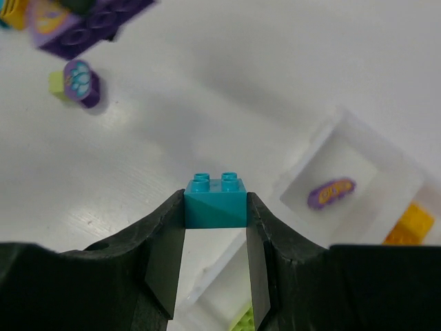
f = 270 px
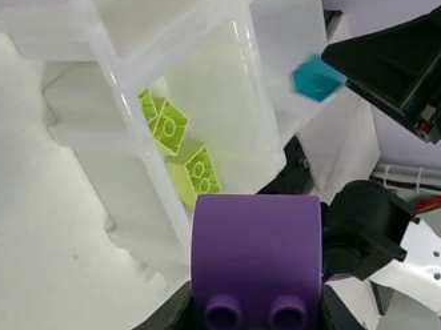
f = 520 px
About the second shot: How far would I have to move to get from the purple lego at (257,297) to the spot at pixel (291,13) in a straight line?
38.0 cm
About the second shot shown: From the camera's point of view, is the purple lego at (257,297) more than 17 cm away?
no
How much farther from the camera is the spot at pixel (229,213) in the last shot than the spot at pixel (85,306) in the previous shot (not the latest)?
7.6 cm
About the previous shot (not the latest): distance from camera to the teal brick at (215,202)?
13.2 cm
